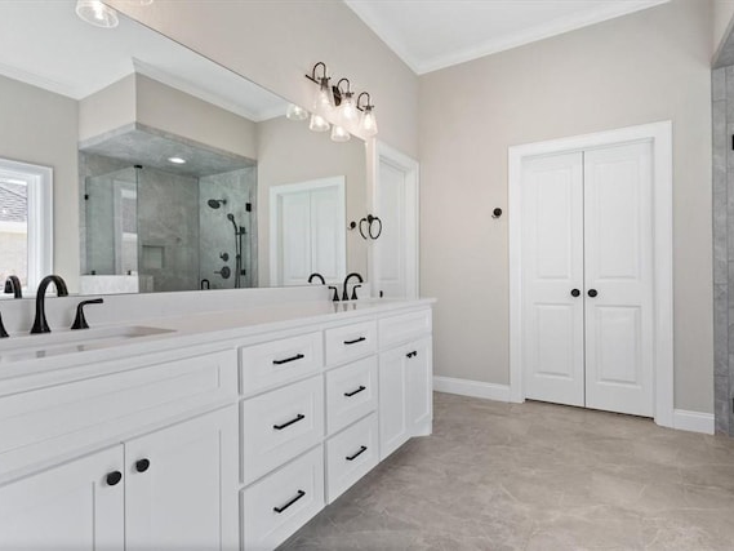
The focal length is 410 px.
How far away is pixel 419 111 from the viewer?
379cm

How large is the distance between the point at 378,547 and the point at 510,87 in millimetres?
3363

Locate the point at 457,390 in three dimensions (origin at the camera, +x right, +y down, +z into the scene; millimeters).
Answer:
(800, 1012, 3577)

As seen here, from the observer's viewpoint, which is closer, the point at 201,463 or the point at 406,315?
the point at 201,463

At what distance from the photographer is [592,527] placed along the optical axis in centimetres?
168

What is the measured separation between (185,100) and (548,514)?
7.93 feet

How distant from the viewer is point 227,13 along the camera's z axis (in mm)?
1963

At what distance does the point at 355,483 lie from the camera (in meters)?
1.96

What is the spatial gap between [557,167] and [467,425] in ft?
6.96

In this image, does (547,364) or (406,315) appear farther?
(547,364)

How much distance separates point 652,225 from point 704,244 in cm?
33

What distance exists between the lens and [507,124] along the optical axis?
132 inches

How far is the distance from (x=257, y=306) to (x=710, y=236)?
291cm

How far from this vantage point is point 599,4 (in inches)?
115

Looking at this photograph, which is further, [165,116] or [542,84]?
[542,84]

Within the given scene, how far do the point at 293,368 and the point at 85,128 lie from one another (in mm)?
1104

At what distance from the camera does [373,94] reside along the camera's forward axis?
313 cm

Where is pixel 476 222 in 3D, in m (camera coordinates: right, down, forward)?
(0.95, -0.46, 3.49)

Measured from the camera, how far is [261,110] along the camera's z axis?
85.5 inches

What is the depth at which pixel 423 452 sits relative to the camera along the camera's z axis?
7.87 ft

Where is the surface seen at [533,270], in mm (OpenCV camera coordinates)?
(1383, -43, 3345)

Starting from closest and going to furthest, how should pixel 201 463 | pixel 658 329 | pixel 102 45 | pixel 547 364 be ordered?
1. pixel 201 463
2. pixel 102 45
3. pixel 658 329
4. pixel 547 364

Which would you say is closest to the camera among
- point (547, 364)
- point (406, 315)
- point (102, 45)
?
point (102, 45)
